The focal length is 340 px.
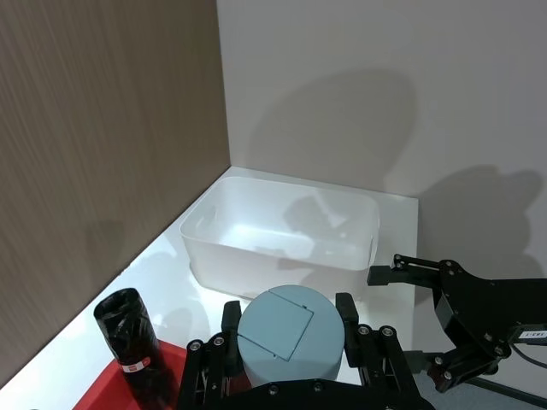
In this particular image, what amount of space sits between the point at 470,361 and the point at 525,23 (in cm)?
61.0

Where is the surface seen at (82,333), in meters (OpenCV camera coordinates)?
(-0.295, 0.204, 0.510)

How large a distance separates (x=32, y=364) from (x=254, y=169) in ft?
2.019

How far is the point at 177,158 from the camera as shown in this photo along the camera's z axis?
703 millimetres

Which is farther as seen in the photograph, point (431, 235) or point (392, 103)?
point (431, 235)

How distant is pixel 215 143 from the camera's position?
84.1 centimetres

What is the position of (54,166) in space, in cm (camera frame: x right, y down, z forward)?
(-29.7, -4.5, 44.9)

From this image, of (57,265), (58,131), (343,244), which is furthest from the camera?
(343,244)

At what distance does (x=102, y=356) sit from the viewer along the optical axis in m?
0.478

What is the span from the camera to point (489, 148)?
0.686m

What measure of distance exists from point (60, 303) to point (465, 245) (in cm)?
84.7

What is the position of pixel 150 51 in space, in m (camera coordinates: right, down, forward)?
(-0.212, -0.254, 0.571)

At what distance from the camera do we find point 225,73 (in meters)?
0.804

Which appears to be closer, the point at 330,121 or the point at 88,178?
the point at 88,178

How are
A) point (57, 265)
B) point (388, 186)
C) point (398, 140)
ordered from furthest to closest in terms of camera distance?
1. point (388, 186)
2. point (398, 140)
3. point (57, 265)

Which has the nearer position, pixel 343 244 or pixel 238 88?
pixel 343 244

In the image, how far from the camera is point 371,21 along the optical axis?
0.643m

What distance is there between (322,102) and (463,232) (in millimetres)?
456

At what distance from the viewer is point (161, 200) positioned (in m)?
0.679

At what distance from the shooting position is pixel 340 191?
0.612 meters

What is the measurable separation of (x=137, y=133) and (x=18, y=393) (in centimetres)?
40.6

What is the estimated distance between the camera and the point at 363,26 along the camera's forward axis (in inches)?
25.62

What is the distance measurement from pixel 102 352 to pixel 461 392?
44.56 inches
